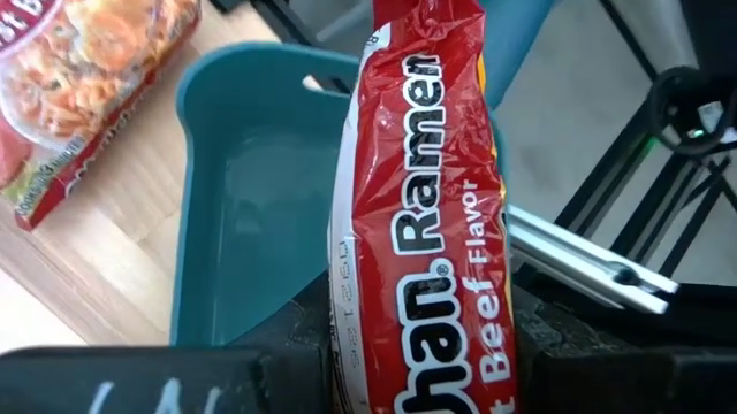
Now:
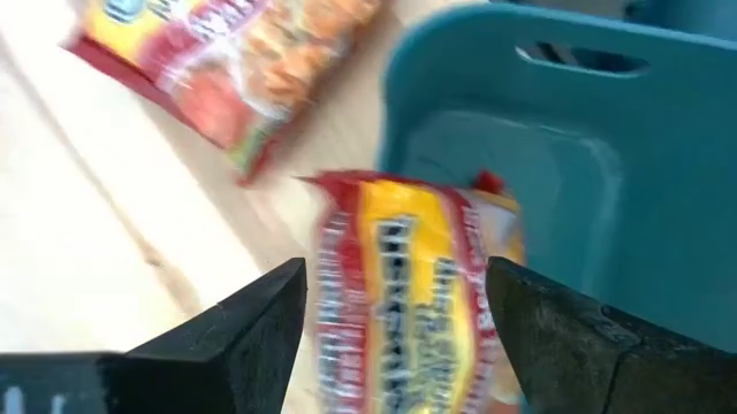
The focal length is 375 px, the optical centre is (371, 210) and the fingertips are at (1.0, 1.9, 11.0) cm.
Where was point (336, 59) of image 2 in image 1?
[129, 89]
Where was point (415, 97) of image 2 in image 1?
[215, 122]
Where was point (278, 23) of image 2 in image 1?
[54, 53]
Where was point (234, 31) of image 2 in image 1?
out of view
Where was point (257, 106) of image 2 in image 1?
[37, 138]
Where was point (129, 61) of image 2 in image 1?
out of view
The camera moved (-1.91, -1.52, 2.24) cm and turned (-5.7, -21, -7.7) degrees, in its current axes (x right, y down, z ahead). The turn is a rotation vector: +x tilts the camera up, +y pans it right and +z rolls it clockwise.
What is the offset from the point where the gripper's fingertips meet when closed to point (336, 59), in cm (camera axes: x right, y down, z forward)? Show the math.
Match in image 1: (129, 89)
Lens distortion: small, but the parallax is too slight for a reliable depth
Estimated depth ≈ 16.9 cm
Right of the camera = (x − centre x) × depth / focal length = (336 − 371) × 16.9 / 375 = -1.6 cm
Down from the camera = (y − centre y) × depth / focal length = (59 − 210) × 16.9 / 375 = -6.8 cm
Offset = (right, down, depth) − fingertips = (-1.6, -6.8, 16.9) − (1.0, 1.9, 11.0) = (-2.6, -8.7, 5.9) cm
Between the fingers? no
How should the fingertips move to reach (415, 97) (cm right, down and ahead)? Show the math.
Match in image 1: (215, 122)
Lens distortion: small
Corrected for the turn = (215, 122) rotated by (5.7, 21, 7.7) degrees = (373, 79)
Disparity in x = 373 − 415 = -42 px
Pixels from centre = 373 − 371 = 2 px
Depth = (focal length × move right − pixels from centre × move ahead) / disparity = (375 × (-1.91) − 2 × 2.24) / (-42) = (-716.25 − 4.48) / (-42) = -720.73 / (-42) = 17.2 cm
Right of the camera = (x − centre x) × depth / focal length = (415 − 371) × 17.2 / 375 = 2.0 cm
Down from the camera = (y − centre y) × depth / focal length = (97 − 210) × 17.2 / 375 = -5.2 cm
Offset = (right, down, depth) − fingertips = (2.0, -5.2, 17.2) − (1.0, 1.9, 11.0) = (1.0, -7.1, 6.2) cm
Between the fingers? no
